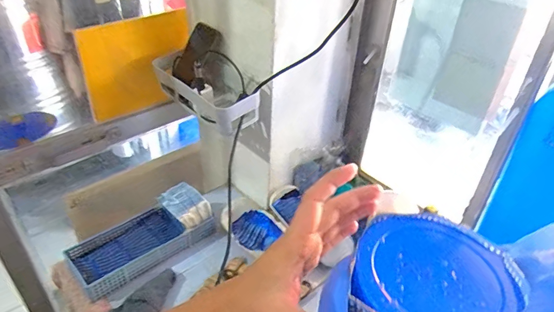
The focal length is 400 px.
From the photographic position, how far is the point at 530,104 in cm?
66.6

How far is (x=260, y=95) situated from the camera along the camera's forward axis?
77.4cm

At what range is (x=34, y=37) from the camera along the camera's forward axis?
1.532 meters

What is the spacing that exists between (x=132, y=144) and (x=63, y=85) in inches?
15.01

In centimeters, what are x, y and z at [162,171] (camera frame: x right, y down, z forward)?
(-31.3, 4.3, 108.5)

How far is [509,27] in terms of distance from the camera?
2.144ft

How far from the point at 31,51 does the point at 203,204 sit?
1166mm

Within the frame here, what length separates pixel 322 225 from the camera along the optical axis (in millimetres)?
364

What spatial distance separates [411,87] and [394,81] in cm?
4.5

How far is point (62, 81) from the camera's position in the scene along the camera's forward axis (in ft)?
5.578

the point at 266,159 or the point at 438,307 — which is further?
the point at 266,159

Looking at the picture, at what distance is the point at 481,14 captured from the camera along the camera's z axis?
0.672 metres

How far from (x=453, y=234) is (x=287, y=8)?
1.631 feet

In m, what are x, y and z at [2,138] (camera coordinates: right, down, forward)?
(-0.558, -0.035, 0.802)

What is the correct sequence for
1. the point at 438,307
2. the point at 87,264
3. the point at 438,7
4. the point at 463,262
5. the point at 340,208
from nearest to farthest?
1. the point at 438,307
2. the point at 463,262
3. the point at 340,208
4. the point at 438,7
5. the point at 87,264

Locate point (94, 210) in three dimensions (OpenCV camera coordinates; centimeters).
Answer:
(-46.6, 13.8, 100.9)

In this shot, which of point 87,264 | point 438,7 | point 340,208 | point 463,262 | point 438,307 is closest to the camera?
point 438,307

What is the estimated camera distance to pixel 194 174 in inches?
44.37

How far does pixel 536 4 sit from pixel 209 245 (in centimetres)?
75.7

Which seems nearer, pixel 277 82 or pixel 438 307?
pixel 438 307

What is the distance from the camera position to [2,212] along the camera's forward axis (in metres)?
0.853

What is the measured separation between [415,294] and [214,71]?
2.115 ft

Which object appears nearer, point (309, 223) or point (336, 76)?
point (309, 223)
